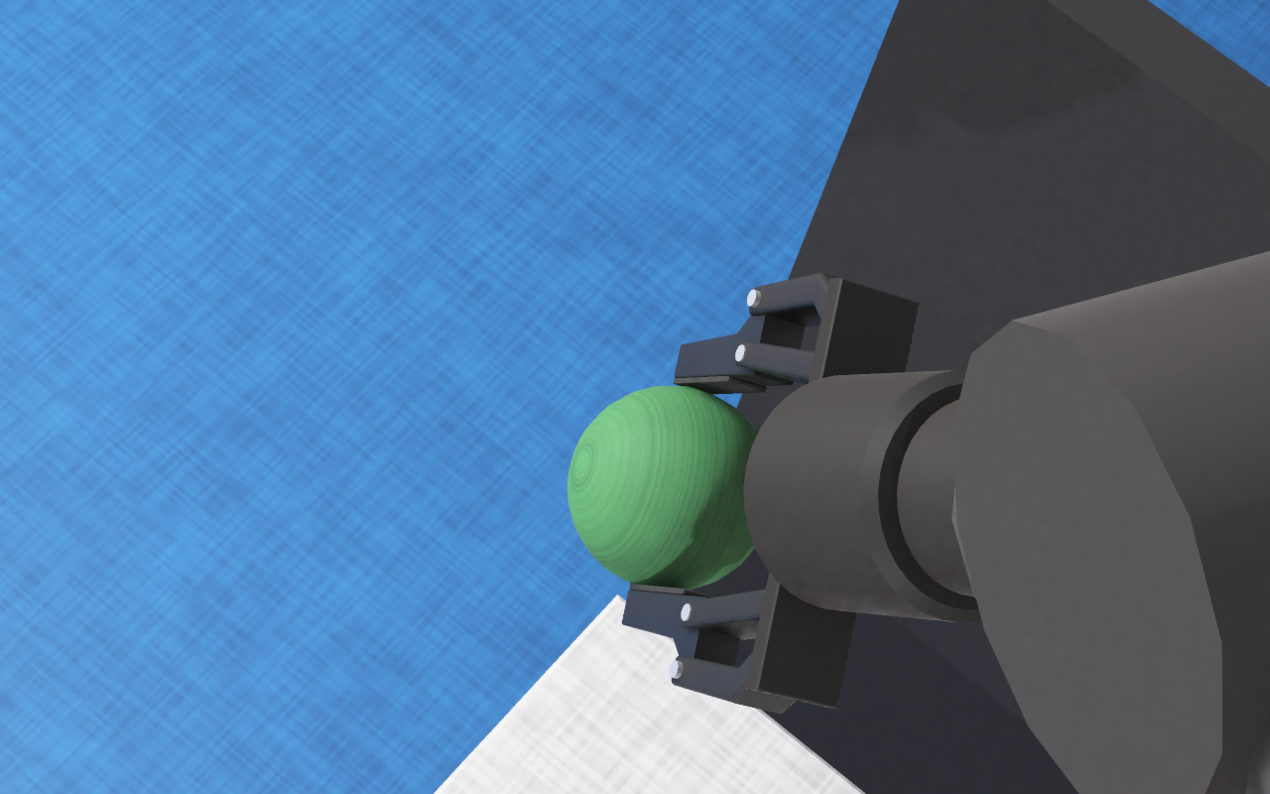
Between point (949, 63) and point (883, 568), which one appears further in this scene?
point (949, 63)

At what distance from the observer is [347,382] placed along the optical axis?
1.744 meters

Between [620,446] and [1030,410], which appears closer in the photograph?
[1030,410]

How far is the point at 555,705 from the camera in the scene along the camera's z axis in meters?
0.938

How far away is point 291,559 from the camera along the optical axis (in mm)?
1681

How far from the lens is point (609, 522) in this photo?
0.753 m

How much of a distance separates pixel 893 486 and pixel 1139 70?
0.162m

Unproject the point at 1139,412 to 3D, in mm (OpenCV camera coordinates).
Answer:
(87, 3, 483)

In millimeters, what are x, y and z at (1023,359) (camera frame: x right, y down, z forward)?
(72, -7, 520)

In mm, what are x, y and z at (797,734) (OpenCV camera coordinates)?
(65, 135, 1121)

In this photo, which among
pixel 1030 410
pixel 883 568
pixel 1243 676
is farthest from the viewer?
pixel 883 568

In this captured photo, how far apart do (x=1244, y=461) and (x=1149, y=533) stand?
21 millimetres

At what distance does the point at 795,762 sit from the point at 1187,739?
0.452 meters

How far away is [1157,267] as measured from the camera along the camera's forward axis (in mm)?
780

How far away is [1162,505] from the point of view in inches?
19.02

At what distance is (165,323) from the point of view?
1.744 meters

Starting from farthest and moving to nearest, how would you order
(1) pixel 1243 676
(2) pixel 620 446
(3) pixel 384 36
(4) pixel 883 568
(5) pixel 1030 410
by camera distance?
(3) pixel 384 36
(2) pixel 620 446
(4) pixel 883 568
(5) pixel 1030 410
(1) pixel 1243 676

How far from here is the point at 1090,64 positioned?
2.433 feet

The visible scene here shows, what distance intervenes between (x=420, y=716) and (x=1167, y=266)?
93.8 cm

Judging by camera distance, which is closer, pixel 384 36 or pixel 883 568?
pixel 883 568

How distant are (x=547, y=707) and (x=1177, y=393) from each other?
0.478 m

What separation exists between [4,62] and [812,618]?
1244 millimetres

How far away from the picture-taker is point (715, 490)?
74.9 cm
